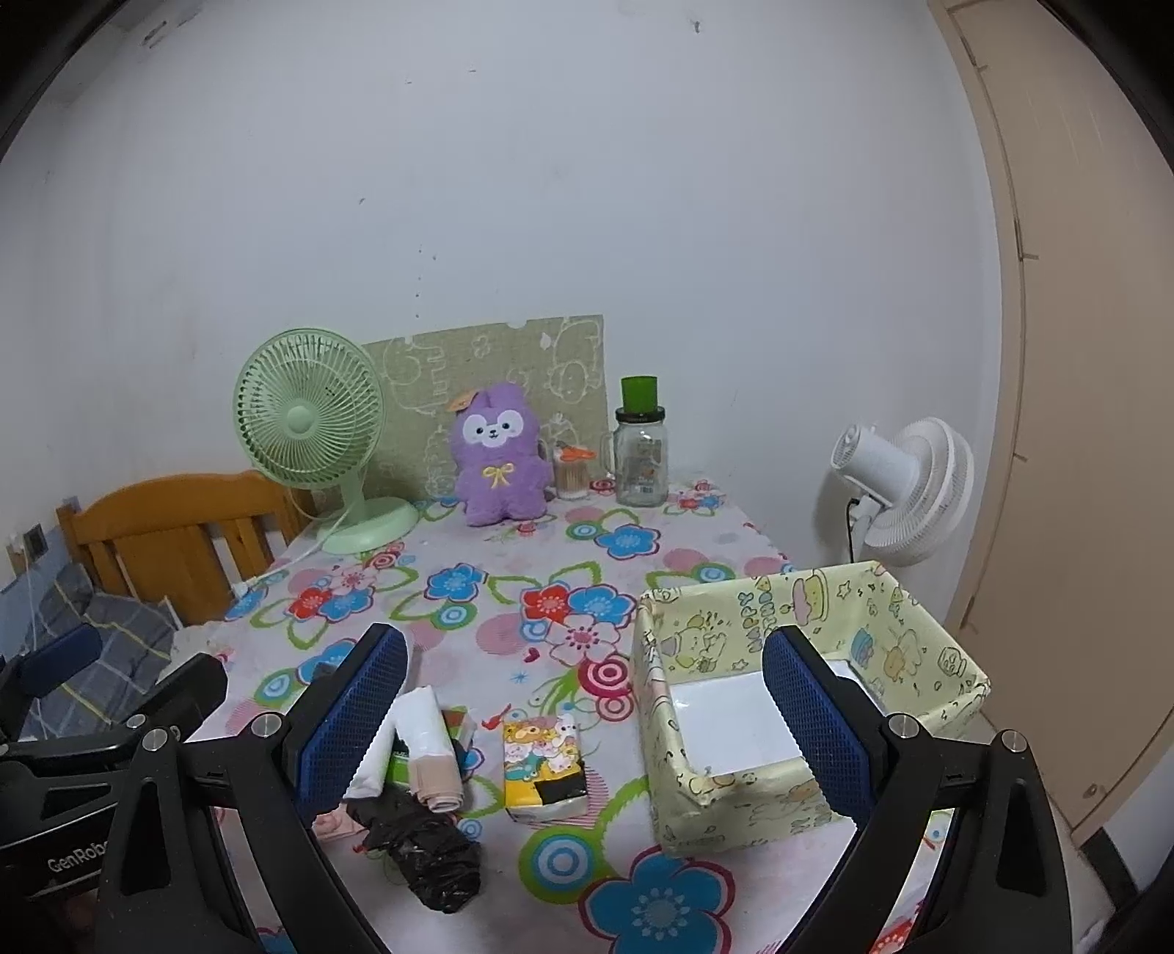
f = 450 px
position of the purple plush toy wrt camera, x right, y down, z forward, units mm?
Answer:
[-112, -34, 631]
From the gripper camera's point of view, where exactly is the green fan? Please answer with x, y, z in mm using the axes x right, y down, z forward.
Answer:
[-335, -119, 468]
